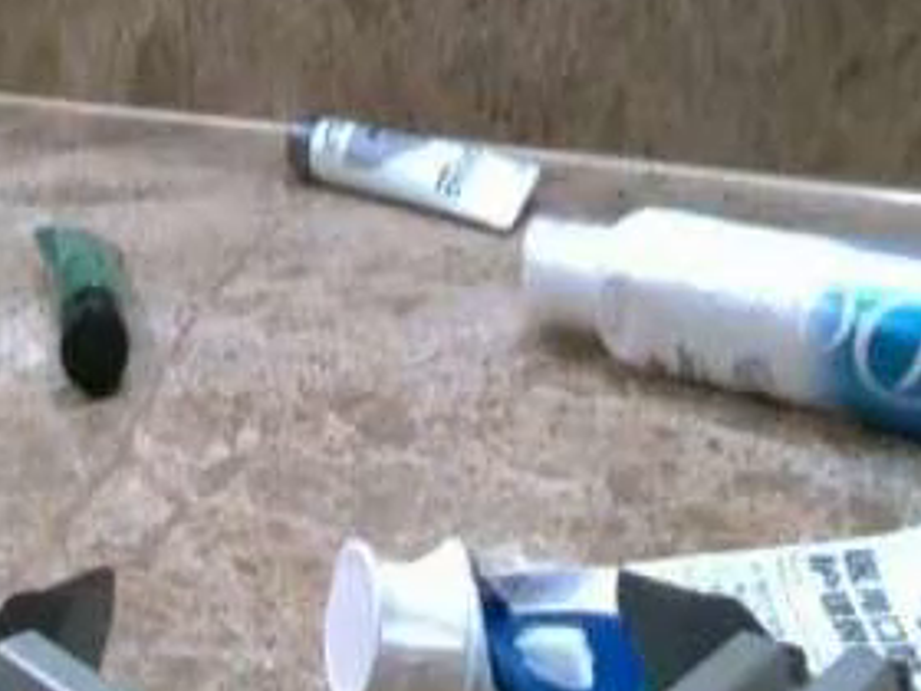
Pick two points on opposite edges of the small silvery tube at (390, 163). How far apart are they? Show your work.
Real span ~ 10.8 cm
Edge pixels: (291, 138), (527, 199)
Span in pixels = sqrt((527 - 291)**2 + (199 - 138)**2) = 244 px
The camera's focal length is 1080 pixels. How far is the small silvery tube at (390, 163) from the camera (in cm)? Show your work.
Depth = focal length * real span / span in pixels = 1080 * 10.8 / 244 = 47.8 cm
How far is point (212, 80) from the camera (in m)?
0.553
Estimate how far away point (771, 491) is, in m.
0.289
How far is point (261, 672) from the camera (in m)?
0.256
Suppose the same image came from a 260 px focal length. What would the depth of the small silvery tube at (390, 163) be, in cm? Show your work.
Depth = focal length * real span / span in pixels = 260 * 10.8 / 244 = 11.5 cm
